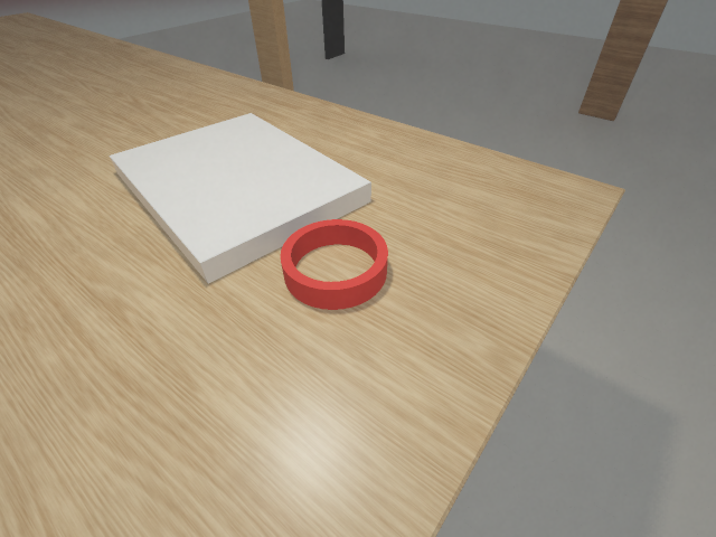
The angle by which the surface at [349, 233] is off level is 89°.
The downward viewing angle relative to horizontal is 43°.
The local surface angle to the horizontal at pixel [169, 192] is 0°.
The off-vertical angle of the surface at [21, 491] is 90°.
